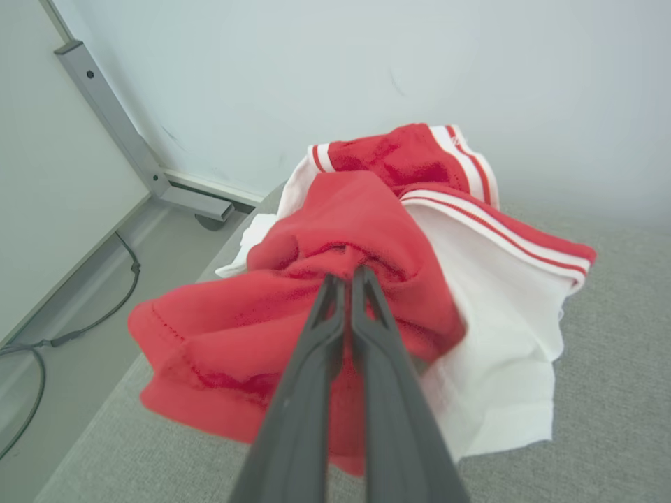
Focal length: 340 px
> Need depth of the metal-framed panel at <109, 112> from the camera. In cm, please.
Roughly 58.5 cm.
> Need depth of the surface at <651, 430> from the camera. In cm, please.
Roughly 16.7 cm.
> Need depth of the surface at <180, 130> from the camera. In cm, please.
Roughly 64.1 cm.
